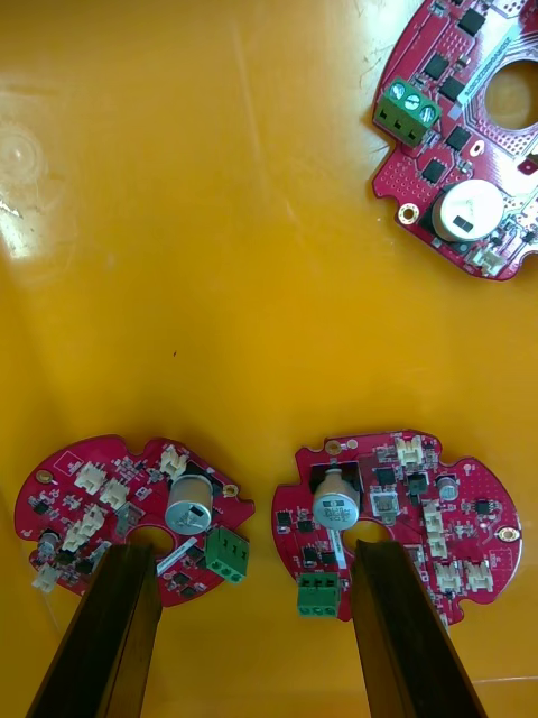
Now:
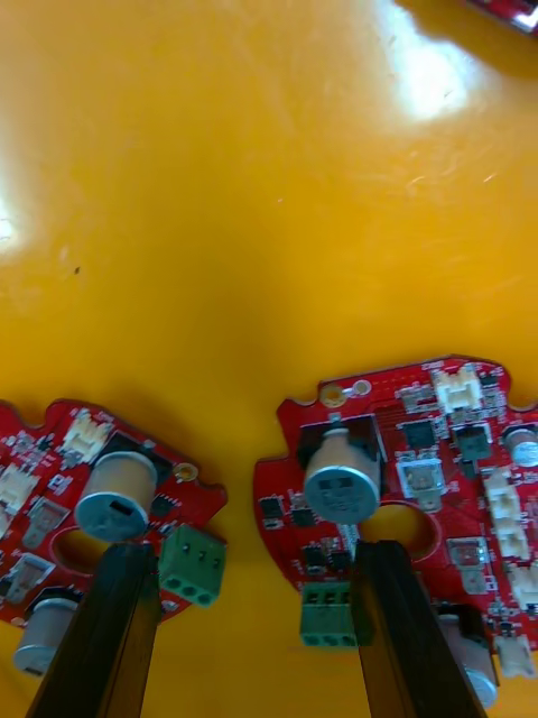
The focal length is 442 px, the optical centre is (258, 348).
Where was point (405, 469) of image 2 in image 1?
[374, 497]
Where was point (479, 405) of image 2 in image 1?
[422, 461]
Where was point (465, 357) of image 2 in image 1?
[416, 431]
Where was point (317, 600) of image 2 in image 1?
[309, 585]
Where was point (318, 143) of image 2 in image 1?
[338, 297]
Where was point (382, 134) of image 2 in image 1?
[376, 296]
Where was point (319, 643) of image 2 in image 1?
[310, 613]
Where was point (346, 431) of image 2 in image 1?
[340, 470]
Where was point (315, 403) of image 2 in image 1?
[322, 451]
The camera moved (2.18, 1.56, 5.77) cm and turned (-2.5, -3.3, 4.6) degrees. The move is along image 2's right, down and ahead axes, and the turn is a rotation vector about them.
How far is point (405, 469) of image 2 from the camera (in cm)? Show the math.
Match in image 1: (374, 497)
Lens distortion: small
Corrected for the turn = (374, 497) rotated by (2.5, 3.3, -4.6) degrees = (411, 467)
Shift in x = 411 − 405 = 6 px, too small to triangulate
Depth ≈ 10.3 cm
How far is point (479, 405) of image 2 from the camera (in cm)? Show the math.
Match in image 1: (422, 461)
Lens distortion: small
Corrected for the turn = (422, 461) rotated by (2.5, 3.3, -4.6) degrees = (458, 428)
Shift in y = 428 − 405 = 23 px
Pixels from centre = 428 − 348 = 80 px
Depth = (focal length × move down − pixels from centre × move ahead) ÷ shift = (442 × 1.56 − 80 × 5.77) ÷ 23 = (689.52 − 461.6) ÷ 23 = 227.92 ÷ 23 = 9.9 cm
